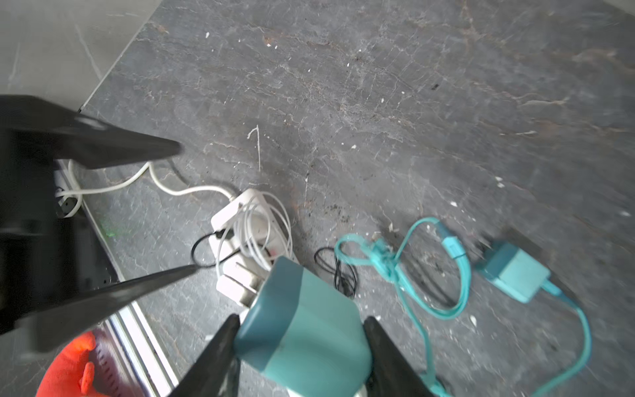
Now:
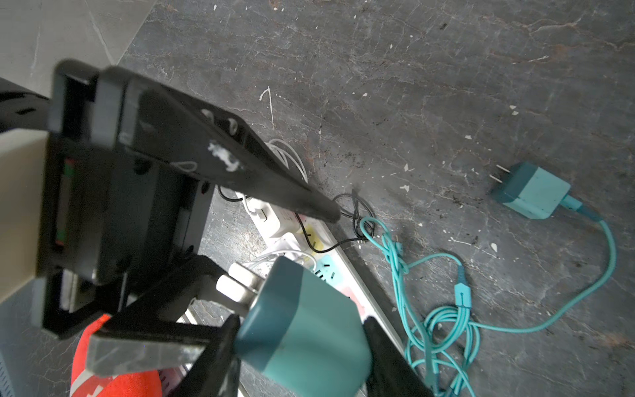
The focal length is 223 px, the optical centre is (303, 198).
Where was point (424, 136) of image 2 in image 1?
[411, 198]
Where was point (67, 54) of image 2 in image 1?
[49, 66]
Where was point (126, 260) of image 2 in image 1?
moved
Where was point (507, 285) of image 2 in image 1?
[484, 361]
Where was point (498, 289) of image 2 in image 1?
[476, 364]
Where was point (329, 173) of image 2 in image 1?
[313, 224]
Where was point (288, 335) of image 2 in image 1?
moved
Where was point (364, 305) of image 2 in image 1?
hidden
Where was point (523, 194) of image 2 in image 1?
[503, 275]
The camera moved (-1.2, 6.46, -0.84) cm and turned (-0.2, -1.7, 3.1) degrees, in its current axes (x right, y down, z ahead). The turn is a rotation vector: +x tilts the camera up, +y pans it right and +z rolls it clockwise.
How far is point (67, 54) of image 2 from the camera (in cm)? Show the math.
Match in image 1: (49, 66)
Lens distortion: small, but non-square pixels can throw off triangulation
Estimated depth ≈ 48.5 cm
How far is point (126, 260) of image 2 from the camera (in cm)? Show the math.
Match in image 1: it moved, so can't triangulate
Estimated depth ≈ 9.6 cm
